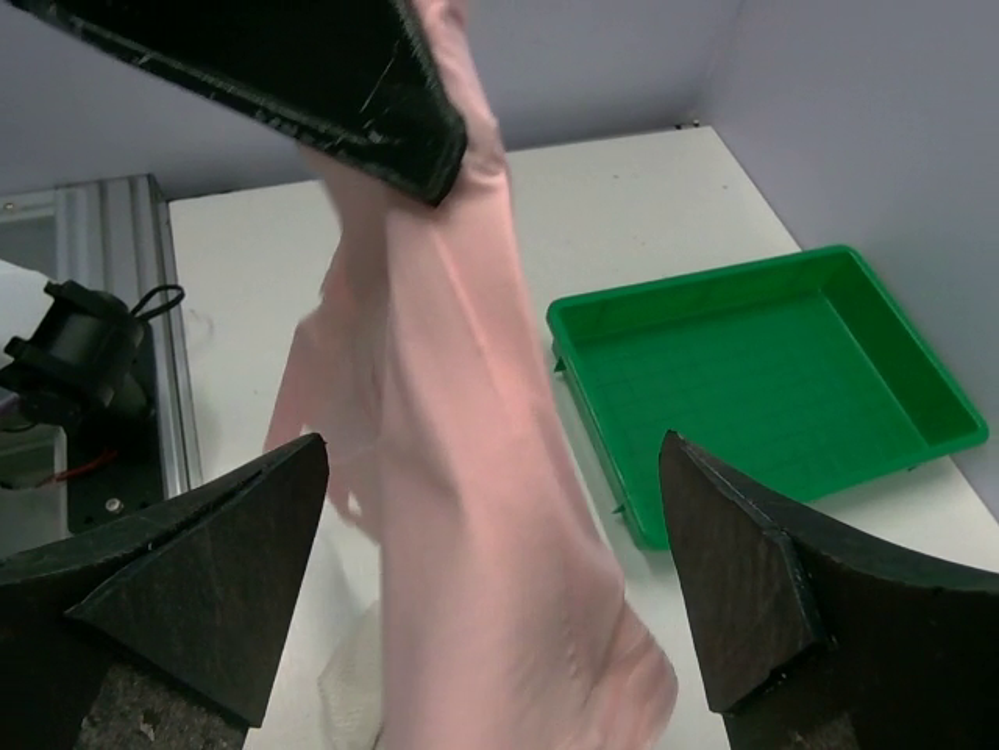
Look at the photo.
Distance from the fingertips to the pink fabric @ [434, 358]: 0.047 m.
